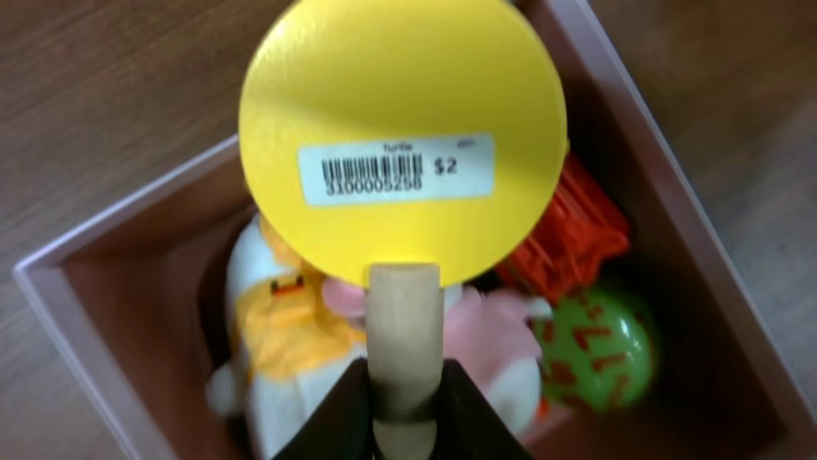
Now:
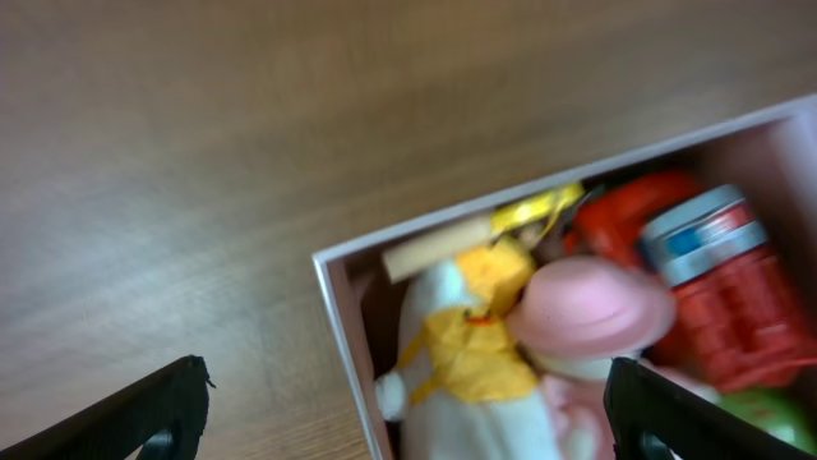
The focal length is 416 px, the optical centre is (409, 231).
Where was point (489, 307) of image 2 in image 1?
[299, 271]
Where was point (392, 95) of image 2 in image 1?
[177, 67]
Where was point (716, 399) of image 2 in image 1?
[548, 310]
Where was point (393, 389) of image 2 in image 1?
[223, 382]
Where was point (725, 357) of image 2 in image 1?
[538, 267]
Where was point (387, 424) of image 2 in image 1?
[227, 420]
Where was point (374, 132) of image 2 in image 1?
[167, 113]
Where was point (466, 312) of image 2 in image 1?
[273, 283]
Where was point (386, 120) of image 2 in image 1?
[177, 97]
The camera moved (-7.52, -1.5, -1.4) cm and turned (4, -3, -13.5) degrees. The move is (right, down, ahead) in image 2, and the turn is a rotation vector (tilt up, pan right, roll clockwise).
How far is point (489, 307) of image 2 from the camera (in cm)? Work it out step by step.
In image 1: (299, 271)
Lens distortion: small
Corrected for the turn = (299, 271) rotated by (-4, 3, 13.5) degrees = (312, 275)
Parallax in x = 312 - 489 = -177 px
Pixels from centre = 312 - 409 = -97 px
Depth = (focal length · move right - pixels from centre · move ahead) / parallax = (416 · (-7.52) - (-97) · (-1.4)) / (-177) = (-3128.32 - 135.8) / (-177) = -3264.12 / (-177) = 18.4 cm
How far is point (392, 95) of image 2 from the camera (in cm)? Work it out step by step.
In image 1: (177, 67)
Lens distortion: small
Corrected for the turn = (177, 67) rotated by (-4, 3, 13.5) degrees = (249, 59)
Parallax in x = 249 - 392 = -143 px
Pixels from centre = 249 - 409 = -160 px
Depth = (focal length · move right - pixels from centre · move ahead) / parallax = (416 · (-7.52) - (-160) · (-1.4)) / (-143) = (-3128.32 - 224) / (-143) = -3352.32 / (-143) = 23.4 cm
